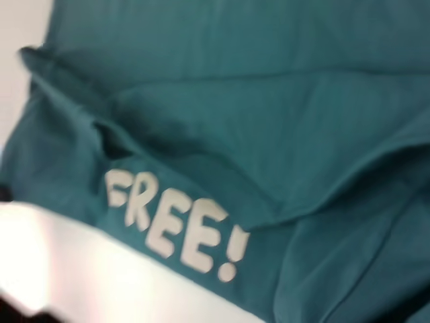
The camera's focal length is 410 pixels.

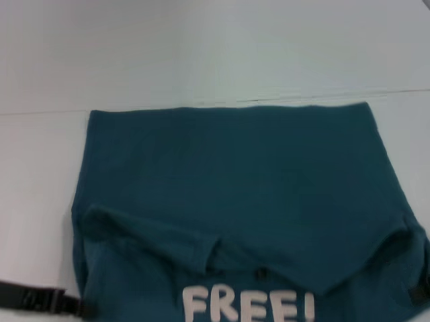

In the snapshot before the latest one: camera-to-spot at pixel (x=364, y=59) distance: 25.2 centimetres
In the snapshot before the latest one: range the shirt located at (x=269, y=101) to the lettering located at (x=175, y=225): 13.0 centimetres
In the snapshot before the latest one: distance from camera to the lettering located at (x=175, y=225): 34.0 centimetres
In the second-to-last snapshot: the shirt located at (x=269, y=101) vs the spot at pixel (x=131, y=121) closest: the shirt located at (x=269, y=101)
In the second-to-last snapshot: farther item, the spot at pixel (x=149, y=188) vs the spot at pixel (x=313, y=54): the spot at pixel (x=149, y=188)
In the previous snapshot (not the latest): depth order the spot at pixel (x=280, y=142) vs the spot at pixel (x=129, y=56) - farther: the spot at pixel (x=129, y=56)
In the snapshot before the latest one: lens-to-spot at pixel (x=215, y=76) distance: 32.8 centimetres
